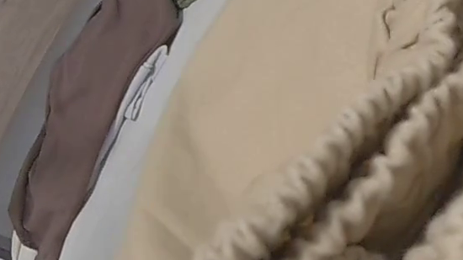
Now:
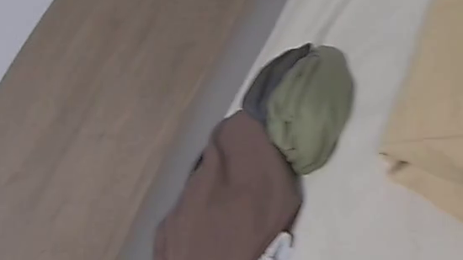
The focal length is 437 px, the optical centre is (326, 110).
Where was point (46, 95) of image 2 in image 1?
out of view
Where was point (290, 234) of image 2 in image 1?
[167, 46]
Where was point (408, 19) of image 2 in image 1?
out of view
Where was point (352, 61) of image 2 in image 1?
out of view
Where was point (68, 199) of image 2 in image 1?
out of view
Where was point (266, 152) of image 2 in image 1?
out of view
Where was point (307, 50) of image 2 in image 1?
out of view
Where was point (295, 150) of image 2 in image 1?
out of view
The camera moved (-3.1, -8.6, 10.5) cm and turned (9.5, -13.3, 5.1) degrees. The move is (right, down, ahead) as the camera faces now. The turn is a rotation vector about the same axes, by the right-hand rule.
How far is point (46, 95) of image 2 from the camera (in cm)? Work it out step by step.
Same point in image 1: out of view, so can't triangulate
Estimated depth ≈ 82.1 cm
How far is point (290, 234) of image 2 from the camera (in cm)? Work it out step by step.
Same point in image 1: (167, 46)
Lens distortion: too large to triangulate
Estimated depth ≈ 37.6 cm
